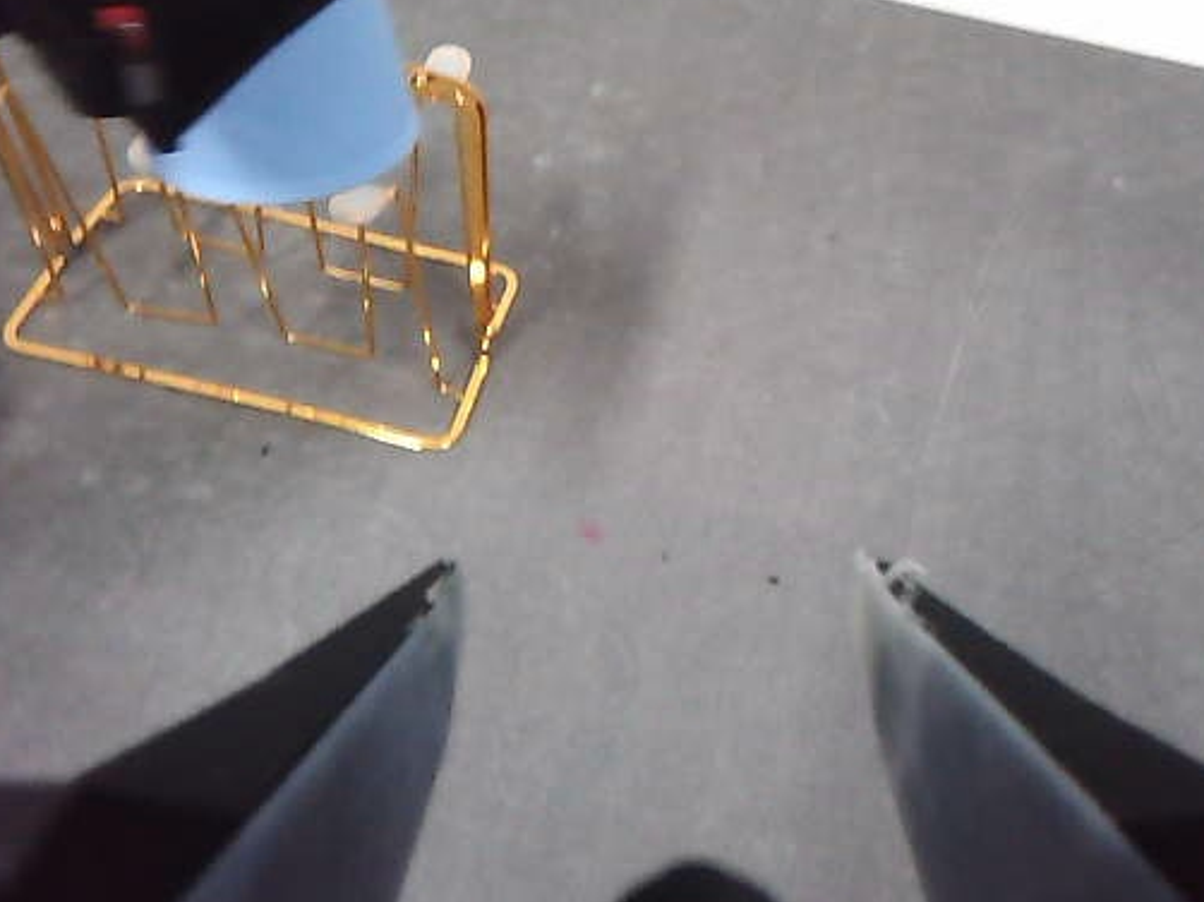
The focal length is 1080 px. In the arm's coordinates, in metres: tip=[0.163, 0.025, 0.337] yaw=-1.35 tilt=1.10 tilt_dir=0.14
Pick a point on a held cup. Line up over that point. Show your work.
Held cup: at (312, 101)
Where the gripper would land: below the image
Gap right in the image ≈ -0.098 m
Gap up in the image ≈ 0.208 m
Image right, in the arm's axes = (cos(yaw), sin(yaw)) = (cos(-1.35), sin(-1.35)) = (0.219, -0.976)
Image up, in the arm's axes = (-sin(yaw), cos(yaw)) = (0.976, 0.219)
Move = gap right · image right + gap up · image up = -0.098 · (0.219, -0.976) + 0.208 · (0.976, 0.219) = (0.182, 0.141) m
New position = tip + move = (0.163, 0.025) + (0.182, 0.141) = (0.345, 0.166) m
Length of the move = √(0.182² + 0.141²) = 0.230 m
Lined up already (within 0.02 m)? 0.230 ≥ 0.02, so no
